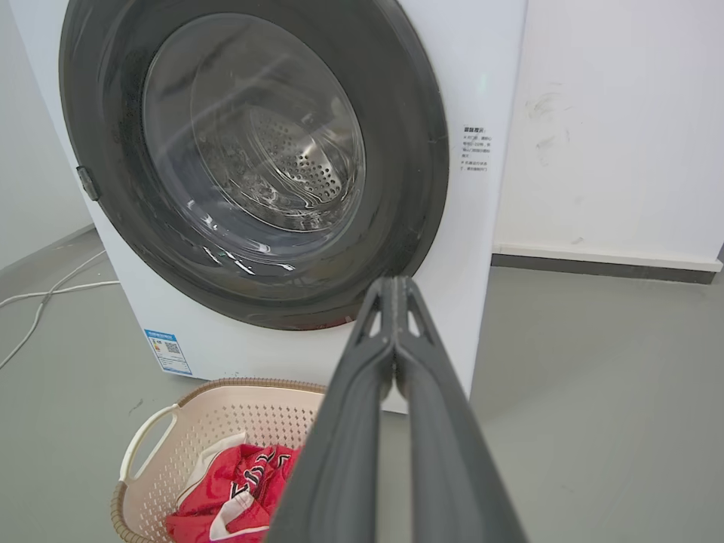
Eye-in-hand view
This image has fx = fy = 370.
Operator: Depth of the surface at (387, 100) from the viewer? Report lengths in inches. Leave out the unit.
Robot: 14.4
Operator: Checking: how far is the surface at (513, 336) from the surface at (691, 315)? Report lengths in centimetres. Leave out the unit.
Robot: 47.0
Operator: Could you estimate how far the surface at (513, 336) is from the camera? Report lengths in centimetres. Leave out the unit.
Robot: 86.4
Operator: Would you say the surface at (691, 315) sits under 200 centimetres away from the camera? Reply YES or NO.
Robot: YES
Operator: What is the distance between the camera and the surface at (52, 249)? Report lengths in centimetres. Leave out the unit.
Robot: 126.2
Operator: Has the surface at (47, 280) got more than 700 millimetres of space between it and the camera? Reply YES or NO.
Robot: YES
